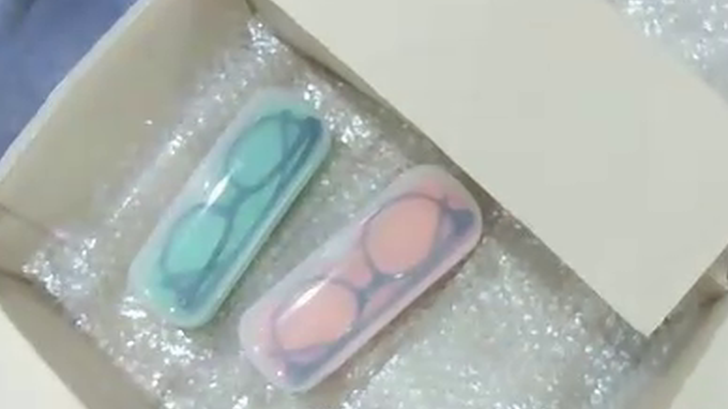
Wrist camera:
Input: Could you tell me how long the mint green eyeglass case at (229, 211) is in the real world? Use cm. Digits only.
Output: 17.2
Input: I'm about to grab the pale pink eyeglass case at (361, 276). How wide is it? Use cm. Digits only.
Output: 6.7
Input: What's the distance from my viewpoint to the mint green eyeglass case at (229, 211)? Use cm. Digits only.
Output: 41.5
